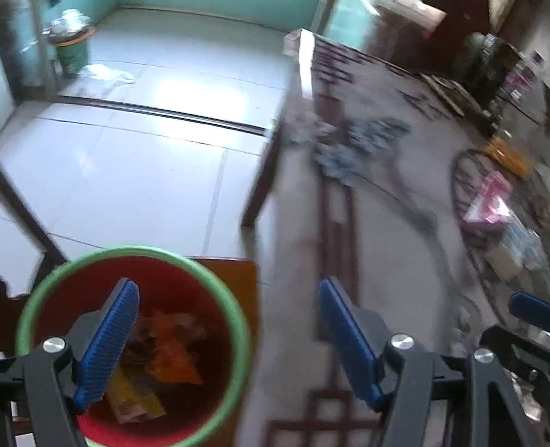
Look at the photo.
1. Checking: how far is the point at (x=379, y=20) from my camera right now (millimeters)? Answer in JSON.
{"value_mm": 962}
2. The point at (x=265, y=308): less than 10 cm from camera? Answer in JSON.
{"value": false}
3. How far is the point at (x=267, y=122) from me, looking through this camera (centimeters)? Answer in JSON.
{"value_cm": 150.9}
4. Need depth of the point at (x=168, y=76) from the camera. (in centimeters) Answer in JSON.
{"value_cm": 151.9}
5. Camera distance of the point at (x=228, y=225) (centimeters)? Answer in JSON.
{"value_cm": 113.5}
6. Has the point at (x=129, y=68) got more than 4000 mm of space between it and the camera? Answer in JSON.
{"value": false}
